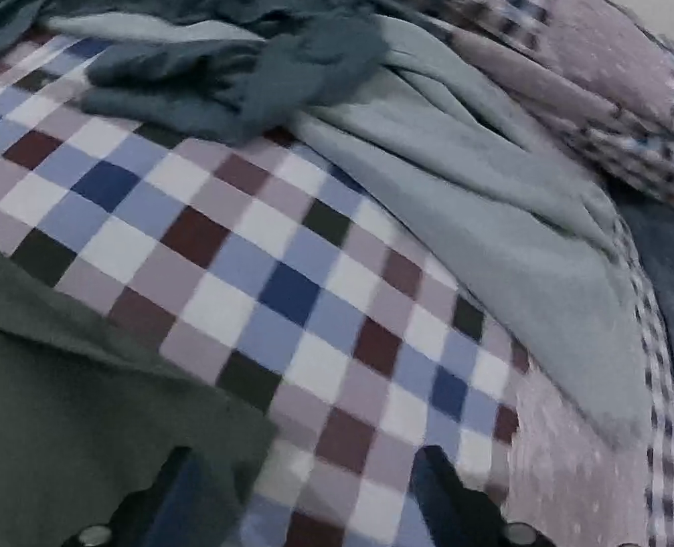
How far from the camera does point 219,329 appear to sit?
6.33 inches

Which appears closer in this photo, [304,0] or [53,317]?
[53,317]

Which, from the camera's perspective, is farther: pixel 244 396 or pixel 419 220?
pixel 419 220

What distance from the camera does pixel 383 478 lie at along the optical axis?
16.5cm

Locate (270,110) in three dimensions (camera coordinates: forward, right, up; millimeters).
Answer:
(222, -36, 95)

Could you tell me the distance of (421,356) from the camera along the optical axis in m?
0.208

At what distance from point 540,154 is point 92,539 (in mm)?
455

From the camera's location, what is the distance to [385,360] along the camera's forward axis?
0.196m

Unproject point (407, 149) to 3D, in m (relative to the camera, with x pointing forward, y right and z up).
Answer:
(0.276, 0.049, 0.087)

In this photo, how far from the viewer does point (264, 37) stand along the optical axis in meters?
0.283

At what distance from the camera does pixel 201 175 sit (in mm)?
192

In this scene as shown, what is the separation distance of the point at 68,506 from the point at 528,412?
0.246 metres

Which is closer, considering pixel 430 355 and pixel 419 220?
pixel 430 355

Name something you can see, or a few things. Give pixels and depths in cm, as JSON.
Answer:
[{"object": "checked bedspread", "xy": [264, 284], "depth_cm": 18.1}, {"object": "heaped clothes", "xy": [219, 11], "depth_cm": 27.2}]

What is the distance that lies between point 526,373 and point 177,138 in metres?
0.247

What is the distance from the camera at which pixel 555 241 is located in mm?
304

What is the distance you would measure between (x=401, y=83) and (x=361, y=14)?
87 mm

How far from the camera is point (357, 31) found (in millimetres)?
305
